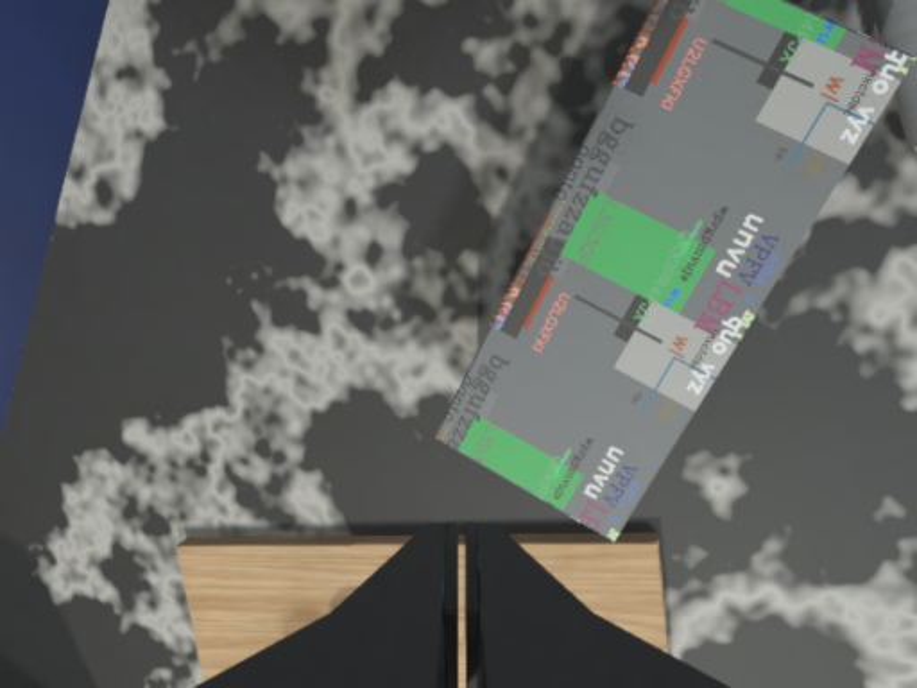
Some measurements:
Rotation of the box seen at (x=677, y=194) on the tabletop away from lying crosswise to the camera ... 64°
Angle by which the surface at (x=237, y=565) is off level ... 0°
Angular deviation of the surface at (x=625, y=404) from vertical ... 90°
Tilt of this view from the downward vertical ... 19°
